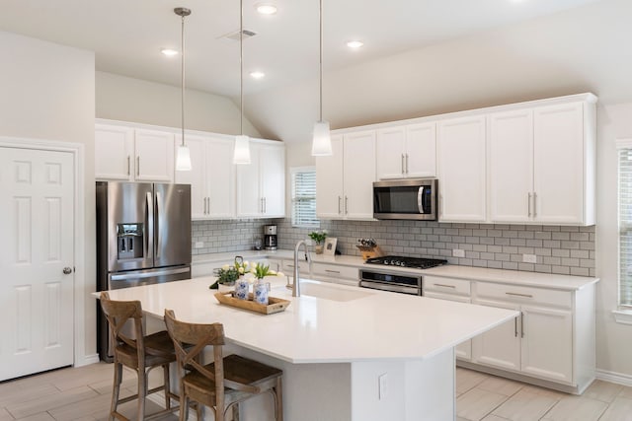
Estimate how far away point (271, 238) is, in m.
6.887
